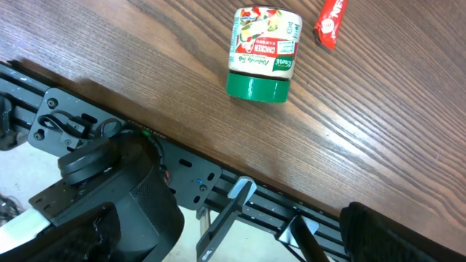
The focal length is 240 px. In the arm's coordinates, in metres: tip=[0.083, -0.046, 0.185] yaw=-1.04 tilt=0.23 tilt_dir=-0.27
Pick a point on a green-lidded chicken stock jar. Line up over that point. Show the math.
Green-lidded chicken stock jar: at (267, 25)
Where the gripper would land: (206, 109)
Error right in the image ~ 0.052 m
Error up in the image ~ 0.088 m
Image right, in the arm's axes = (cos(yaw), sin(yaw)) = (cos(-1.04), sin(-1.04)) = (0.506, -0.862)
Image up, in the arm's axes = (-sin(yaw), cos(yaw)) = (0.862, 0.506)
Move = error right * image right + error up * image up = 0.052 * (0.506, -0.862) + 0.088 * (0.862, 0.506) = (0.102, 0.000) m
Target = tip + move = (0.083, -0.046) + (0.102, 0.000) = (0.185, -0.046) m
Length of the move = sqrt(0.102**2 + 0.000**2) = 0.102 m
Lined up already (within 0.02 m)? 0.102 >= 0.02, so no
